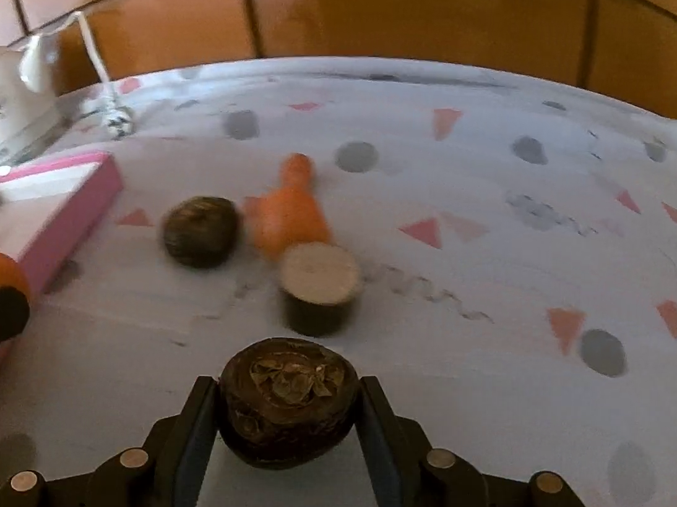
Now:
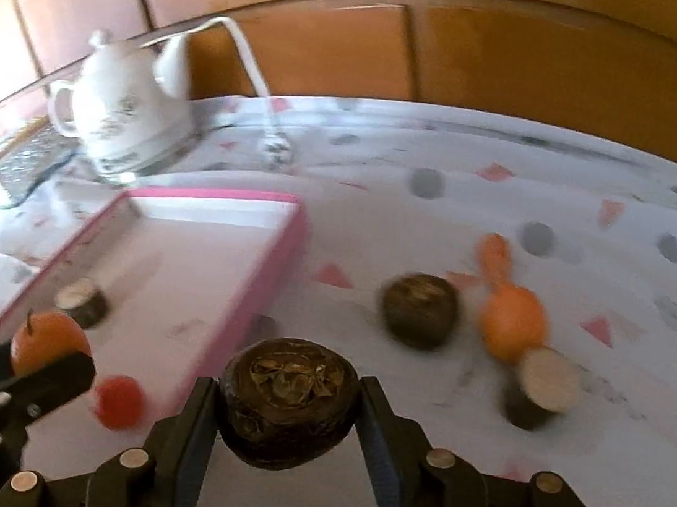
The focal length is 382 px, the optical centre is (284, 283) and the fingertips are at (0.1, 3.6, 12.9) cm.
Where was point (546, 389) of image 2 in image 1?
[313, 283]
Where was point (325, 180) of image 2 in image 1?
[146, 139]
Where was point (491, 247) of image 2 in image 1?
[289, 165]
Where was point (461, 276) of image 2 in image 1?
[259, 198]
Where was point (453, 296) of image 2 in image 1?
[230, 211]
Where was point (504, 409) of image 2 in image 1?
[285, 317]
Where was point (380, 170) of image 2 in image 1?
[202, 122]
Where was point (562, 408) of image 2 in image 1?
[337, 302]
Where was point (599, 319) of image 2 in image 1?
[425, 222]
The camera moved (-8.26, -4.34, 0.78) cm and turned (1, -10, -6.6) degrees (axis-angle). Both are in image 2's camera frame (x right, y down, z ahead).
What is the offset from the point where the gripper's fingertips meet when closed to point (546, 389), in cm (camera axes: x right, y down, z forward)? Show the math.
Same point in image 1: (313, 283)
Lens distortion: too large to triangulate
Estimated depth ~ 14.0 cm
Right of the camera ~ 12.0 cm
Down from the camera ~ 4.9 cm
From the fingertips = (right, down, depth) - fingertips = (12.0, 4.9, 14.0) - (0.1, 3.6, 12.9) = (11.9, 1.3, 1.1) cm
Between the fingers? no
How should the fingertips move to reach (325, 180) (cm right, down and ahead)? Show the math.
Same point in image 1: (146, 139)
Lens distortion: too large to triangulate
Estimated depth ~ 30.7 cm
Right of the camera ~ 3.3 cm
Down from the camera ~ -8.5 cm
From the fingertips = (right, down, depth) - fingertips = (3.3, -8.5, 30.7) - (0.1, 3.6, 12.9) = (3.2, -12.1, 17.8) cm
Between the fingers? no
